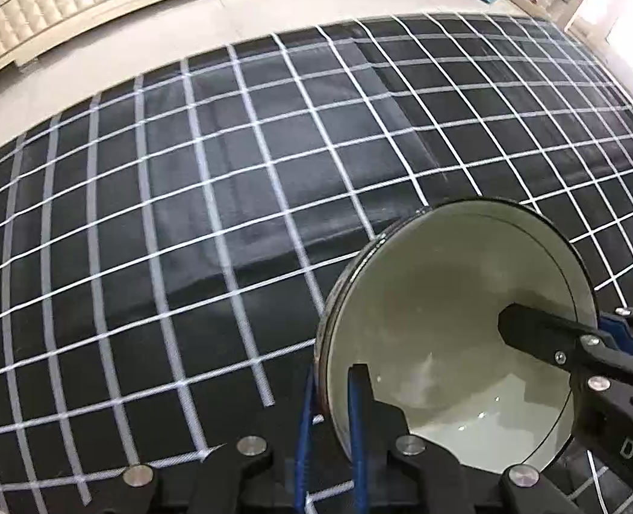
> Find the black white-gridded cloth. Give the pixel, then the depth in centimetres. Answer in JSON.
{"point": [215, 210], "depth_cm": 25.8}
